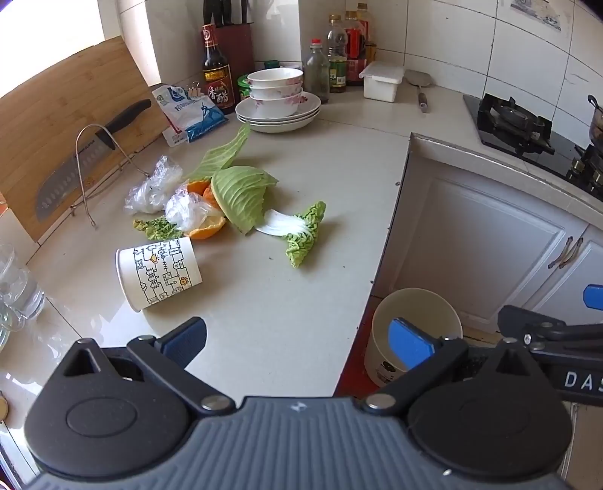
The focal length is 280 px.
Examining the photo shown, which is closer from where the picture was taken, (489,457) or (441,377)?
(489,457)

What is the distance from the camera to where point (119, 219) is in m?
0.392

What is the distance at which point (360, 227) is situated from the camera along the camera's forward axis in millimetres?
356

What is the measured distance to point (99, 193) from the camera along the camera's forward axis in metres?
0.448

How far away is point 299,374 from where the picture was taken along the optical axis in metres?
0.240

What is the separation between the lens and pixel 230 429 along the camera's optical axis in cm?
5.1

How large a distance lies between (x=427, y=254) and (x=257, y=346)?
2.465 feet

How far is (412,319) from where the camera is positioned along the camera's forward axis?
2.628 ft

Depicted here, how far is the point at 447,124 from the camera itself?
58.3 cm

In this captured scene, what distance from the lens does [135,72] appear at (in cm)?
40.5

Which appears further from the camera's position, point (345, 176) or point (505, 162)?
point (505, 162)

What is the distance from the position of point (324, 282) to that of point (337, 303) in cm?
3.0

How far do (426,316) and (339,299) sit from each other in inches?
23.07

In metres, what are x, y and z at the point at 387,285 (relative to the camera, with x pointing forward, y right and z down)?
(1.049, 0.344, 0.123)

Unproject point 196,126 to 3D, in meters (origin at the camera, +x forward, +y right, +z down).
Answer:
(0.533, -0.219, -0.275)

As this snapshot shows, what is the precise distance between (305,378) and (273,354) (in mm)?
38

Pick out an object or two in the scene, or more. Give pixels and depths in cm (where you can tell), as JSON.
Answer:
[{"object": "small lettuce leaf", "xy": [303, 234], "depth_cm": 32.1}, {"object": "white box", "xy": [381, 81], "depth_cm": 61.3}, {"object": "white counter", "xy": [294, 301], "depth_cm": 29.0}, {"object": "cutting board", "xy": [60, 116]}, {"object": "paper cup", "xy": [158, 277], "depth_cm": 25.5}, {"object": "salt bag", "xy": [188, 112], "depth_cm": 52.1}]

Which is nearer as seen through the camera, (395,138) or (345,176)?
(345,176)
